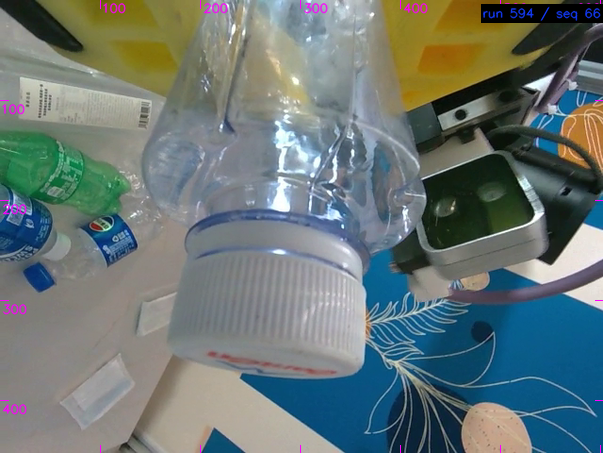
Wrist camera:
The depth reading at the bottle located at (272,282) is seven centimetres.
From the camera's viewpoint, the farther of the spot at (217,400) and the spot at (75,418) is the spot at (217,400).
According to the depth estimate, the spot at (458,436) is fifty-nine centimetres from the camera.
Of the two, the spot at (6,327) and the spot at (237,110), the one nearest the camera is the spot at (237,110).
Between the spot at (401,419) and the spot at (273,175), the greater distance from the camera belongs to the spot at (401,419).
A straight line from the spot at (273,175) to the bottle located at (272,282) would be two centimetres long.
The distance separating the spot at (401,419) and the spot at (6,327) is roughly fifty-nine centimetres.
